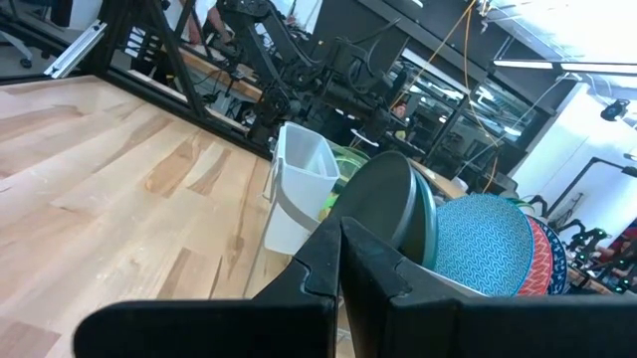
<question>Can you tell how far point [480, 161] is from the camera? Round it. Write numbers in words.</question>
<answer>one hundred fifty-six inches</answer>
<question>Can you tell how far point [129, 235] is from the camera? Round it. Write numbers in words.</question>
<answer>thirteen inches</answer>
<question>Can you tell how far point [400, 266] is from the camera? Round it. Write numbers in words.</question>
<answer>three inches</answer>
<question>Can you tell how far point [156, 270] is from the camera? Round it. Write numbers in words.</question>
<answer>twelve inches</answer>
